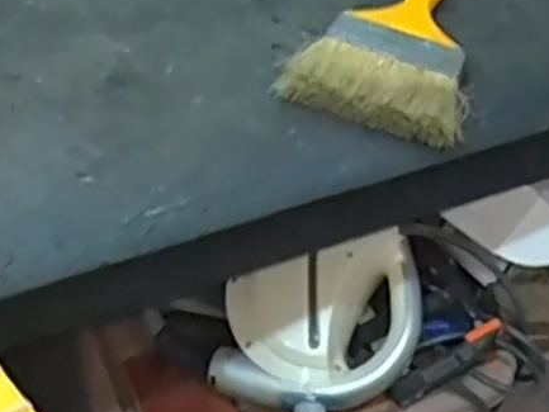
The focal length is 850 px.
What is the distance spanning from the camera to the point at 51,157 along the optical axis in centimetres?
50.9

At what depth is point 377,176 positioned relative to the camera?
521 mm

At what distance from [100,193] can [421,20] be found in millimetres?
270

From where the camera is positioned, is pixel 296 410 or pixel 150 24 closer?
pixel 150 24

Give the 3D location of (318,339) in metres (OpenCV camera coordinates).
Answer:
(0.039, 0.117, 0.755)

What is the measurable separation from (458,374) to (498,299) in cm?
11.0

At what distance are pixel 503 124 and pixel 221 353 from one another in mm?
358

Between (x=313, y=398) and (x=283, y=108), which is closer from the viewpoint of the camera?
(x=283, y=108)

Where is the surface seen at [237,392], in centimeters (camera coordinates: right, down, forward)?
(-3.3, 16.9, 78.1)

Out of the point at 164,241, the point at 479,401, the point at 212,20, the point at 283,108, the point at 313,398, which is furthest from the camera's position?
the point at 479,401

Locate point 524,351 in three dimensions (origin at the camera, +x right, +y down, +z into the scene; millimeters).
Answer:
(244, 142, 835)

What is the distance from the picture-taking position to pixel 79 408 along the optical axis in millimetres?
833

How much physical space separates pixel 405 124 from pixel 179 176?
14.8cm

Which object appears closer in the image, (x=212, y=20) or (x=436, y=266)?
(x=212, y=20)

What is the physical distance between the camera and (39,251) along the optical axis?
459 mm

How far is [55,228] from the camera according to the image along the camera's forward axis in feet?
1.552

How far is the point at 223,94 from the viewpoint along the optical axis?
1.864 feet

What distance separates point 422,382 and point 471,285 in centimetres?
14.7

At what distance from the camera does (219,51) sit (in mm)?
595

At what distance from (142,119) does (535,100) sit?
0.890 ft

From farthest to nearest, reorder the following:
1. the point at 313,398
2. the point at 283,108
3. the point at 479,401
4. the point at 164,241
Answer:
the point at 479,401 > the point at 313,398 > the point at 283,108 > the point at 164,241

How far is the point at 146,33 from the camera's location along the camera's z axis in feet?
1.955

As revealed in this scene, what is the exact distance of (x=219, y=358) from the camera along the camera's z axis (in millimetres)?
789
